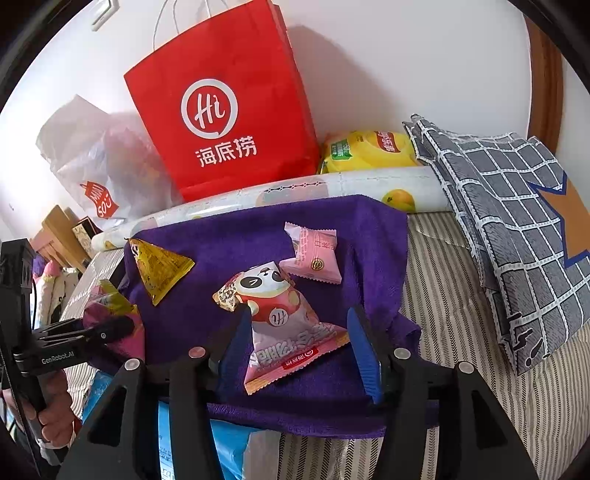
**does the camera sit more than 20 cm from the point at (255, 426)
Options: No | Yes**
No

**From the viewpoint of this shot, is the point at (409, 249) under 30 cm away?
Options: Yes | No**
Yes

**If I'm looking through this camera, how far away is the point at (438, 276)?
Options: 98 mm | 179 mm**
179 mm

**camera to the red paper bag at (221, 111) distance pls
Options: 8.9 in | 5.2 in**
8.9 in

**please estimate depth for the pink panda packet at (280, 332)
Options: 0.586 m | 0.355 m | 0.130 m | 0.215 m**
0.130 m

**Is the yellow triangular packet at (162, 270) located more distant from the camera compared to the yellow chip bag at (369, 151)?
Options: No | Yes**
No

